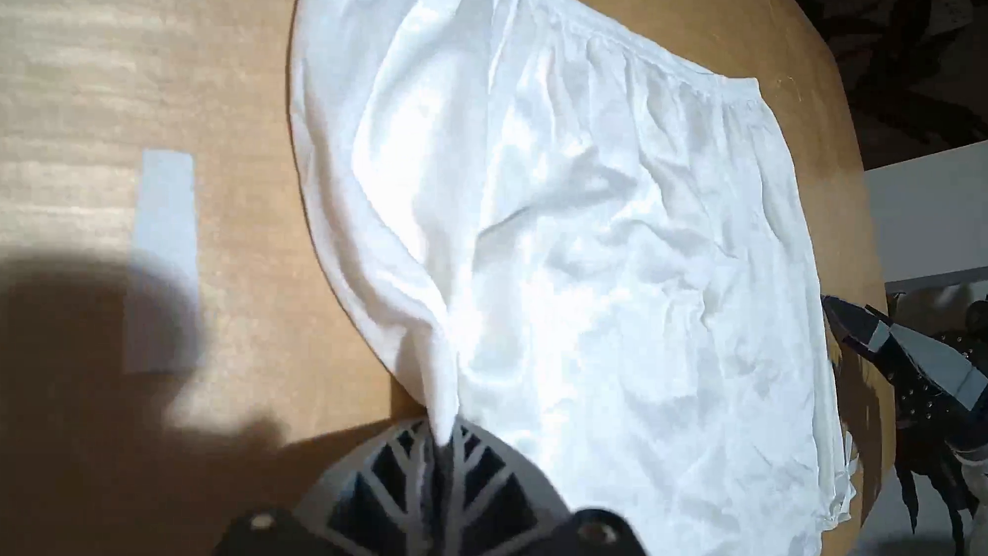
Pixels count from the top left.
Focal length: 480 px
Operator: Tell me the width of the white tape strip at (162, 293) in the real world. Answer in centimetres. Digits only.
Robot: 1.2
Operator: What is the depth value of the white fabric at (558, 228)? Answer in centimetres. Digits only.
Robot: 15.4
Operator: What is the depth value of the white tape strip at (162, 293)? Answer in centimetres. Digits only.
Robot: 9.1
